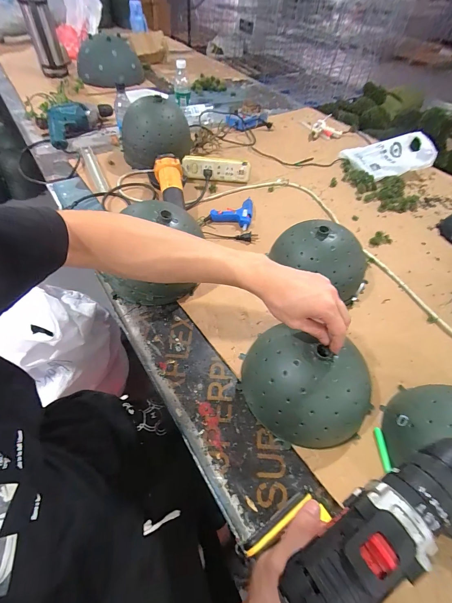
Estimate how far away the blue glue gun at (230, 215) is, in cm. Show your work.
Edges: (208, 218), (253, 203)
Real size ~ 12.6 cm
Size in pixels = sqrt((253 - 208)**2 + (218 - 203)**2) = 47 px
Focal length ~ 280 px
Distance = focal length * real size / size in pixels = 280 * 12.6 / 47 = 75.1 cm
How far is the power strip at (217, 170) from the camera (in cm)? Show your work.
Edges: (182, 166), (250, 172)
Real size ~ 20.6 cm
Size in pixels = sqrt((250 - 182)**2 + (172 - 166)**2) = 68 px
Distance = focal length * real size / size in pixels = 280 * 20.6 / 68 = 84.8 cm
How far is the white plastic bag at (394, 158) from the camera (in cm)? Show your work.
Edges: (353, 166), (434, 145)
Real size ~ 28.5 cm
Size in pixels = sqrt((434 - 353)**2 + (166 - 145)**2) = 84 px
Distance = focal length * real size / size in pixels = 280 * 28.5 / 84 = 95.0 cm
